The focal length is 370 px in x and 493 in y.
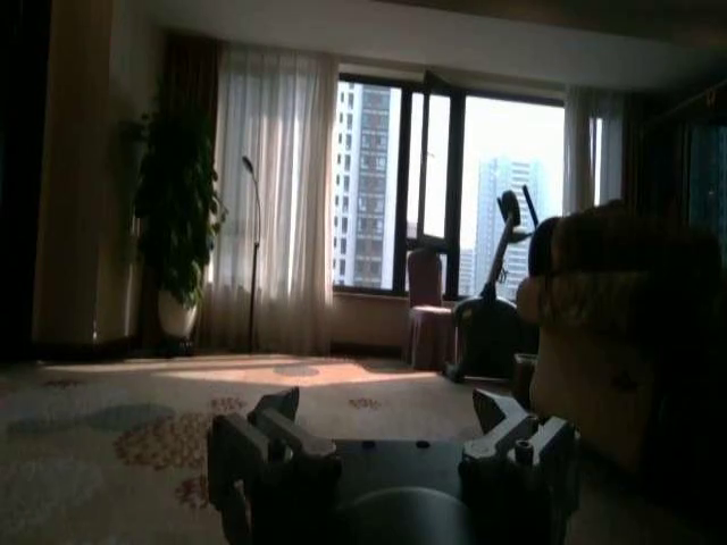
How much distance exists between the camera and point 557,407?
6.313 feet

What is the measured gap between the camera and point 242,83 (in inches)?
148.38

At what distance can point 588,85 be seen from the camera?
386.3 centimetres

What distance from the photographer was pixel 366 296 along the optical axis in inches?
152.76

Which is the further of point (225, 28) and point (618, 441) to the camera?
point (225, 28)

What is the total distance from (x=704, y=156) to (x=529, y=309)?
8.521 feet

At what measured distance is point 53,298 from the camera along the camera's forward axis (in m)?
2.693

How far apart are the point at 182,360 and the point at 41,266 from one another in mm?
1085

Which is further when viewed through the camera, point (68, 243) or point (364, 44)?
point (364, 44)

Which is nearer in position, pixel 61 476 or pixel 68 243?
pixel 61 476

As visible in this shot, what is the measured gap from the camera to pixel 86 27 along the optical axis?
2.723m

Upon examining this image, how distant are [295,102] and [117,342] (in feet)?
7.669

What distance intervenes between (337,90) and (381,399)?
2735mm

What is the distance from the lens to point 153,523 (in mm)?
1037

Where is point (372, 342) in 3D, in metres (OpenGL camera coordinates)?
(0.060, -0.510, -3.869)

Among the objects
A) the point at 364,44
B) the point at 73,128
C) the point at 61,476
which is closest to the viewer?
the point at 61,476

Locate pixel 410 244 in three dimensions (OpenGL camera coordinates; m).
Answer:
(0.492, 0.274, -4.088)

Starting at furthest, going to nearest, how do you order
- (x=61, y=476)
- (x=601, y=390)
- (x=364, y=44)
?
(x=364, y=44)
(x=601, y=390)
(x=61, y=476)

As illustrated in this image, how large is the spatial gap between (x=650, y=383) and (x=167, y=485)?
5.870 feet

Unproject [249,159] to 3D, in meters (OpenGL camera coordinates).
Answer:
(-1.109, 0.841, -3.490)

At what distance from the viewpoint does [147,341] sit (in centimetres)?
331.4

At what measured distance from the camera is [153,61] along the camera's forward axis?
335.0 cm

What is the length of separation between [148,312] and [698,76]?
5.402m
